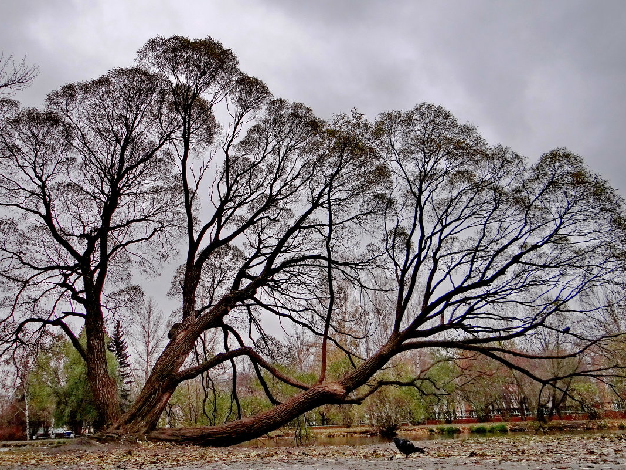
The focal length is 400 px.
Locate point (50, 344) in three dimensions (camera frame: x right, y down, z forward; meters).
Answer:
(-7.83, 3.27, 11.84)

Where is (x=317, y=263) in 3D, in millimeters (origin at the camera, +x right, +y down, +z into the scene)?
(169, 970, 13382)

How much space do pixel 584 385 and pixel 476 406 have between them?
22.2 ft

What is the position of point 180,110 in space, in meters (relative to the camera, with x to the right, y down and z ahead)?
(-4.31, -4.03, 12.87)

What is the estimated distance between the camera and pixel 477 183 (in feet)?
40.9

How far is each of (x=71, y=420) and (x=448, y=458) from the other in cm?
3101

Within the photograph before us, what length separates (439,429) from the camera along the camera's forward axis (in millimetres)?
23758

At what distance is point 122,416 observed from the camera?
403 inches

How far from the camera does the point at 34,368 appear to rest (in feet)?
52.5

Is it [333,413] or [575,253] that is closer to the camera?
[575,253]

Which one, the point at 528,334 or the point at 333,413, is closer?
the point at 528,334

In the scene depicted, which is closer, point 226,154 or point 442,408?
point 226,154

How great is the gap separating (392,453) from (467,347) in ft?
13.1

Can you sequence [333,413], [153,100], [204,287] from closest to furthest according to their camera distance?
[153,100], [204,287], [333,413]

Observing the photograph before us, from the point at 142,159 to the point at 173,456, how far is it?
8.75 m

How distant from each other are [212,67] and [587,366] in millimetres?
36573

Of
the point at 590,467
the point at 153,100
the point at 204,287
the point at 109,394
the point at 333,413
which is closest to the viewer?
the point at 590,467

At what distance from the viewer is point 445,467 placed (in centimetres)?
553

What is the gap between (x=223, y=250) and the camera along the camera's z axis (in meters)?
15.3

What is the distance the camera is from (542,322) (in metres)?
10.9

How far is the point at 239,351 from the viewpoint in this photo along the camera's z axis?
11441mm

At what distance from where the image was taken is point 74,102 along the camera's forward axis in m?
12.4

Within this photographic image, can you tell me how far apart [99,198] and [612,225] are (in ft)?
50.5
